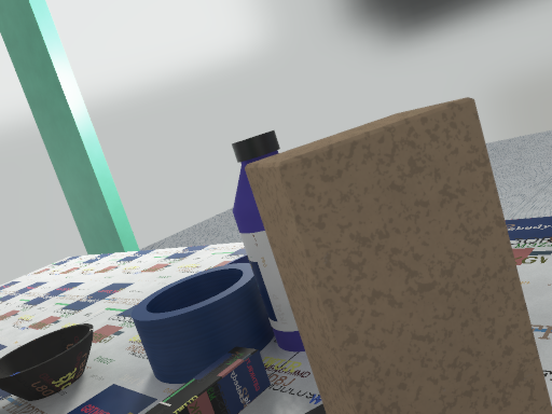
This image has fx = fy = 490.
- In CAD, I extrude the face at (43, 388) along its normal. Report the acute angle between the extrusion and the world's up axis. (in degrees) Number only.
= 55
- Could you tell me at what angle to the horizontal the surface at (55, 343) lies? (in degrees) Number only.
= 61
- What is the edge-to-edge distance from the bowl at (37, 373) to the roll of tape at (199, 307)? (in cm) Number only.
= 5.5
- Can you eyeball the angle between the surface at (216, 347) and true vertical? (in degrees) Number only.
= 0
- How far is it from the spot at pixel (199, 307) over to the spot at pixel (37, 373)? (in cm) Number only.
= 14.8
